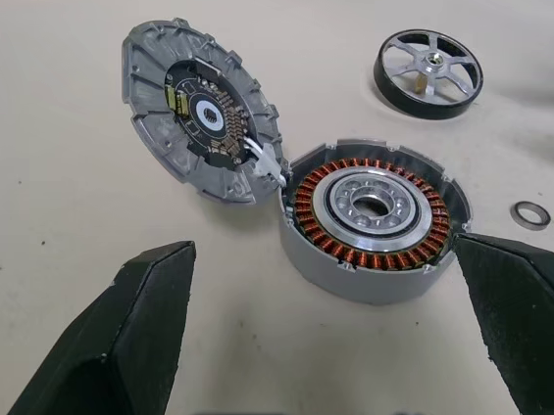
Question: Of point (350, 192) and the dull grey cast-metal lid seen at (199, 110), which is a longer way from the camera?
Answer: Point (350, 192)

